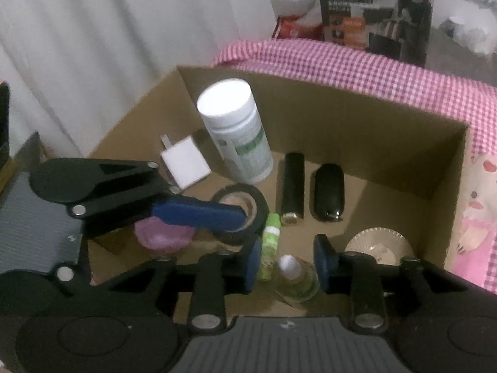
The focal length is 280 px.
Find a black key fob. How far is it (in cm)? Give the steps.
Pixel: (328, 194)
Opposite edges: (311, 192), (344, 192)
Apparent span = 344 - 311 = 33 px
Real span ~ 3.3 cm
Distance from the camera = focal length * real span / apparent span = 280 * 3.3 / 33 = 28.0 cm
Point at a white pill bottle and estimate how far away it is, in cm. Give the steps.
Pixel: (236, 132)
Opposite edges: (213, 141), (262, 124)
Apparent span = sqrt((262 - 213)**2 + (141 - 124)**2) = 52 px
Real span ~ 4.8 cm
Distance from the camera = focal length * real span / apparent span = 280 * 4.8 / 52 = 25.8 cm
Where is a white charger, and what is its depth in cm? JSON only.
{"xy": [184, 166], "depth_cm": 29.2}
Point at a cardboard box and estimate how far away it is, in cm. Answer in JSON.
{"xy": [365, 129], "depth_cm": 23.3}
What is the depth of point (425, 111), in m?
0.190
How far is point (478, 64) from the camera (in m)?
1.025
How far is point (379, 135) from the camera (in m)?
0.229
